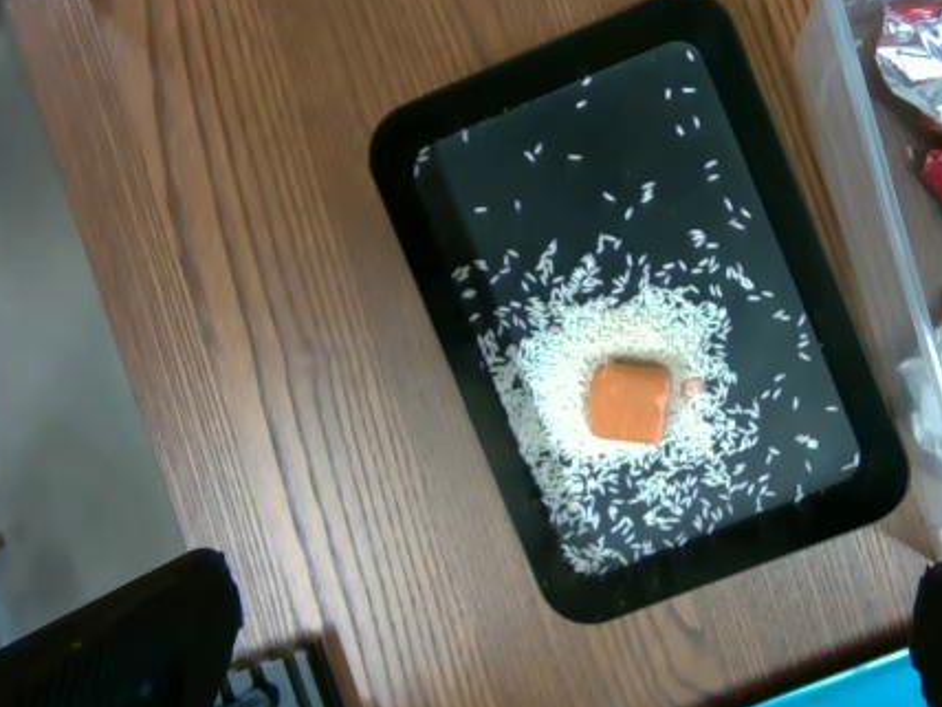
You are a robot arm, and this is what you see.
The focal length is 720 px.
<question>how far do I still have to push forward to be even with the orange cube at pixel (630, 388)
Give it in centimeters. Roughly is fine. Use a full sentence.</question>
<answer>The along-axis distance from the fingertips to the orange cube at pixel (630, 388) works out to 24 cm.</answer>
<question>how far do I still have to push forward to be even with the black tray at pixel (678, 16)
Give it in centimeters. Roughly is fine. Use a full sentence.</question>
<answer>The along-axis distance from the fingertips to the black tray at pixel (678, 16) works out to 33 cm.</answer>
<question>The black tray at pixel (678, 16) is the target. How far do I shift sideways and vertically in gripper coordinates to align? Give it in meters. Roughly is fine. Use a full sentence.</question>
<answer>Aligning the claw with the black tray at pixel (678, 16) in the gripper's own frame takes 0.05 m to the right and 0.06 m up.</answer>
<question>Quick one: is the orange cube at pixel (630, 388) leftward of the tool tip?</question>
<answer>No</answer>
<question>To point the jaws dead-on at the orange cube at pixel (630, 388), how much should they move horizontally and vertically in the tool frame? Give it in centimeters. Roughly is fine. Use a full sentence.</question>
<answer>The sideways and vertical offset from the gripper's axis to the orange cube at pixel (630, 388) is 3 cm to the right and 11 cm down.</answer>
